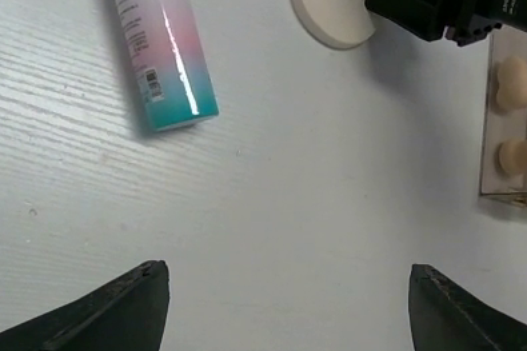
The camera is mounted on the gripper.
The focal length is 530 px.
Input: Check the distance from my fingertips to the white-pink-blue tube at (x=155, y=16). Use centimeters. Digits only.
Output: 22.6
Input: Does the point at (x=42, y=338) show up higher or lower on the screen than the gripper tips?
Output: lower
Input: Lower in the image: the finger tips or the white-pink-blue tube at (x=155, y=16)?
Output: the finger tips
